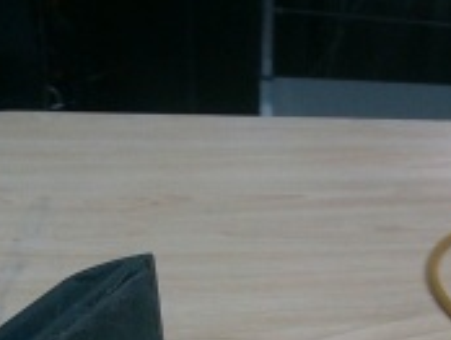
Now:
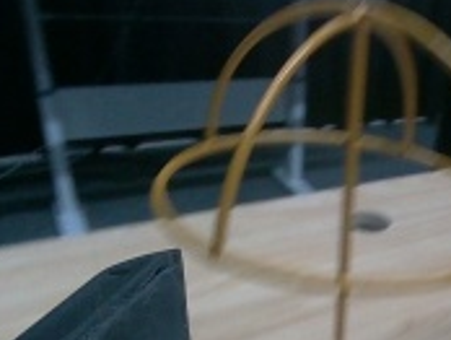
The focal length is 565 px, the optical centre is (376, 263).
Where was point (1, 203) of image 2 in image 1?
hidden
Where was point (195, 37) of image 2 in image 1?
[401, 42]
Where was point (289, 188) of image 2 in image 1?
out of view
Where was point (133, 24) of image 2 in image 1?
[348, 25]
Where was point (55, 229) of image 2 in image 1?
hidden
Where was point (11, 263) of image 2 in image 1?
[249, 124]
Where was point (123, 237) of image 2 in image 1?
[347, 123]
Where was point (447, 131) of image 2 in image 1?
out of view
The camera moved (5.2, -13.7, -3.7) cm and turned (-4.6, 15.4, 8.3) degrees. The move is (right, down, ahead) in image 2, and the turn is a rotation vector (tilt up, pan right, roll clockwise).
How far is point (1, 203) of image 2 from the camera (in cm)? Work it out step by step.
Match in image 1: hidden, so can't triangulate
Estimated depth ≈ 173.9 cm
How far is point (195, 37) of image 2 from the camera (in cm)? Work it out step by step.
Match in image 1: (401, 42)
Lens distortion: small
With the camera's turn undone = (401, 42) rotated by (4.6, -15.4, -8.3) degrees = (207, -11)
Disparity in y = -11 - 37 = -48 px
Pixels from centre = -11 - 263 = -274 px
Depth = (focal length * move down - pixels from centre * move ahead) / disparity = (565 * (-13.7) - (-274) * (-3.7)) / (-48) = (-7740.5 - 1013.8) / (-48) = -8754.3 / (-48) = 182.4 cm
